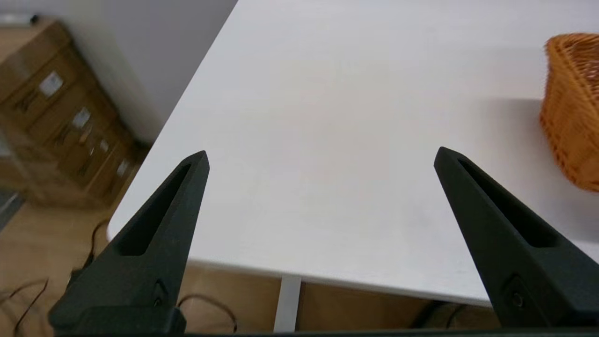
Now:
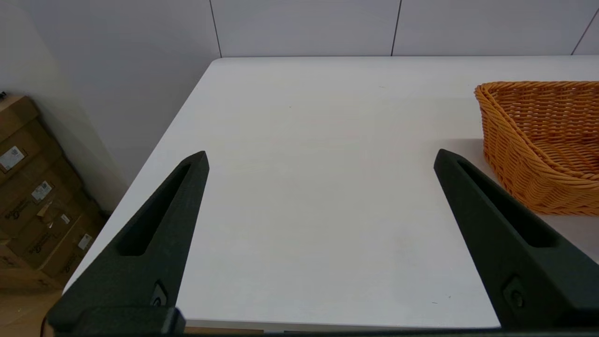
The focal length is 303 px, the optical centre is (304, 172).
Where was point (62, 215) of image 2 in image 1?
[101, 142]
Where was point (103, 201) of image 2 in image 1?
[137, 131]
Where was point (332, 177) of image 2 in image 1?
[366, 132]
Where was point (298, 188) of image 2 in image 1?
[330, 142]
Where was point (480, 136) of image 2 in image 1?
[539, 97]
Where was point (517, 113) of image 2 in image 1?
[592, 73]
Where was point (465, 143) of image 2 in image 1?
[519, 103]
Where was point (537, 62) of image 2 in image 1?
out of view
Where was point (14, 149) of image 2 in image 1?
[52, 75]
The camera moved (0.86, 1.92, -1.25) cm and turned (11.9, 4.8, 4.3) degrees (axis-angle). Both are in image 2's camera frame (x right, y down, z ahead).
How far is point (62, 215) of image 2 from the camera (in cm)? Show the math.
Match in image 1: (101, 142)
Lens distortion: small
Corrected for the turn = (101, 142) rotated by (-11.9, -4.8, -4.3) degrees = (61, 223)
Parallax in y = 223 − 215 = 8 px, too small to triangulate
Depth by eye ≈ 101.0 cm
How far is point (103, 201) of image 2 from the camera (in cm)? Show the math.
Match in image 1: (137, 131)
Lens distortion: small
Corrected for the turn = (137, 131) rotated by (-11.9, -4.8, -4.3) degrees = (102, 208)
Parallax in y = 208 − 201 = 7 px, too small to triangulate
Depth by eye ≈ 116.0 cm
